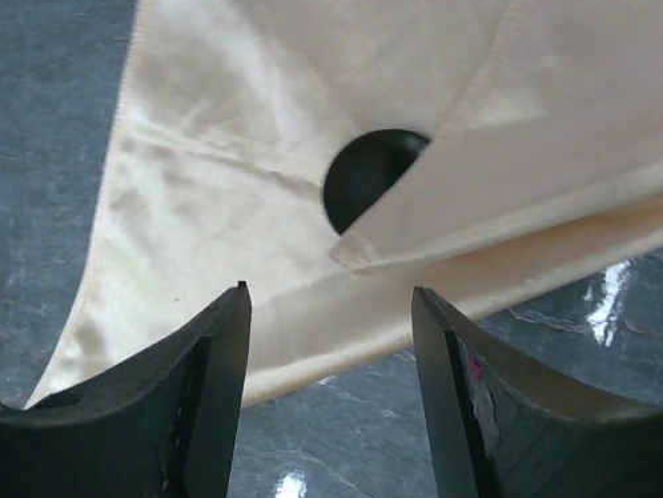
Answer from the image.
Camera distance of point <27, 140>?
311 mm
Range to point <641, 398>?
193 mm
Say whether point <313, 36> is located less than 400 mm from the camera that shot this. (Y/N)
Y
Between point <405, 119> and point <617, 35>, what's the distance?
82 mm
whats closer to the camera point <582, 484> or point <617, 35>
point <582, 484>
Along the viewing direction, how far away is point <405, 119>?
216 mm
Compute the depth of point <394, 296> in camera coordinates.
226 mm
